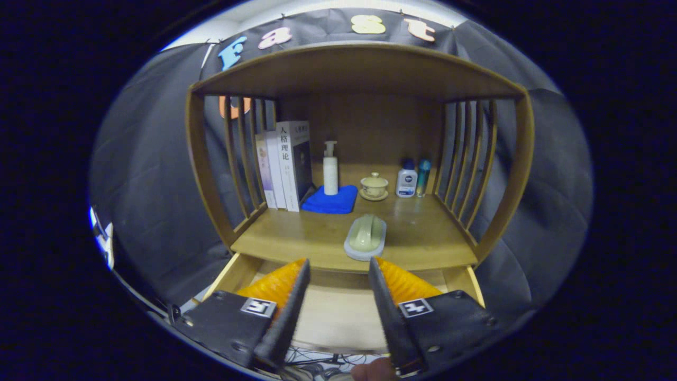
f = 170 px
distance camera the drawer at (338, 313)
Approximately 26.6 centimeters.

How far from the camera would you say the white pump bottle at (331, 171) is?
Estimated at 50.8 centimeters.

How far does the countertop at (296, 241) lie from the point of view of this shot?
About 33.8 centimeters from the camera.

